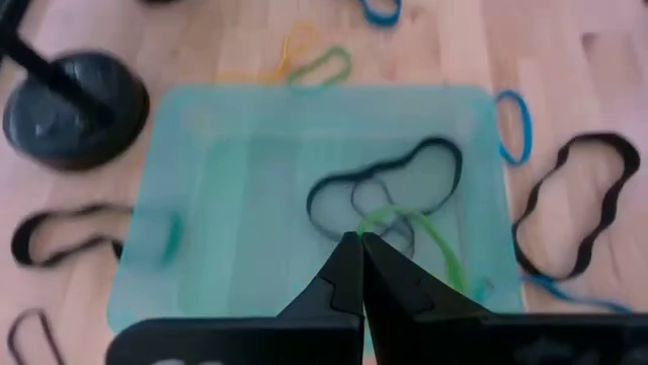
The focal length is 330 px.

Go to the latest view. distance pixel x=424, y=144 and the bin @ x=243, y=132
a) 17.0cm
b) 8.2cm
a
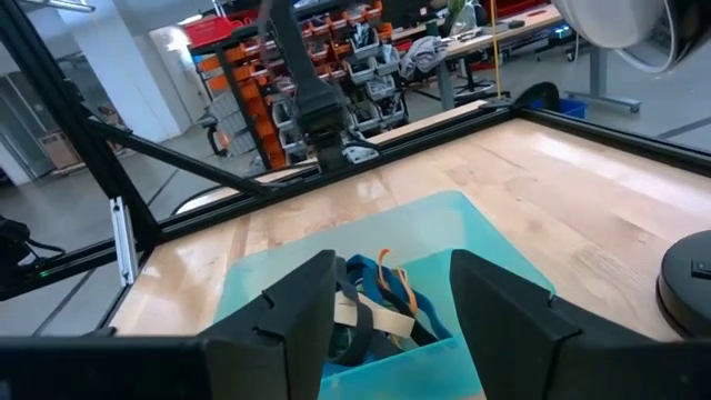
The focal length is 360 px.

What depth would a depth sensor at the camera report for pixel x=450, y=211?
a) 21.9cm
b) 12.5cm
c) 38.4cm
c
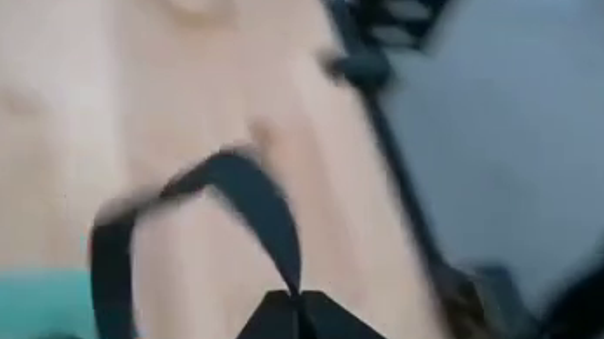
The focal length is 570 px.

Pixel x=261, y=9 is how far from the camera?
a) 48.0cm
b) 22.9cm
a
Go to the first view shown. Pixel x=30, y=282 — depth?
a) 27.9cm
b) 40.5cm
a
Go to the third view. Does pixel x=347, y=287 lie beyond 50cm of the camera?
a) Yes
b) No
b
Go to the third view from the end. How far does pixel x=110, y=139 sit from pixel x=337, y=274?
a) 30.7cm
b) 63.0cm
a
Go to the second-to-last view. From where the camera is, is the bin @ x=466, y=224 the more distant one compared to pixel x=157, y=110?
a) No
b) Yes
a
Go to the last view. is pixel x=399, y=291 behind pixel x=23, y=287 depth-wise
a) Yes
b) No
a
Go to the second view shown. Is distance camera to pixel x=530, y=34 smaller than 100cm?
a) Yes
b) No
b
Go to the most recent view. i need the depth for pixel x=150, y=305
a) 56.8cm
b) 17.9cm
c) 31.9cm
c
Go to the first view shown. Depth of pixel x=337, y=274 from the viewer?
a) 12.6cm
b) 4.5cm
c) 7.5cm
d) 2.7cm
c
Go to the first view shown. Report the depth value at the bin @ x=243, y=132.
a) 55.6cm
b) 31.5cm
b
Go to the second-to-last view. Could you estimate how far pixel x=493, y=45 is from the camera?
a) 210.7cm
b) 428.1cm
a
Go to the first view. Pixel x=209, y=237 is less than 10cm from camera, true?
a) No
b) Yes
a
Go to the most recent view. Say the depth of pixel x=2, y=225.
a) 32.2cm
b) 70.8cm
a
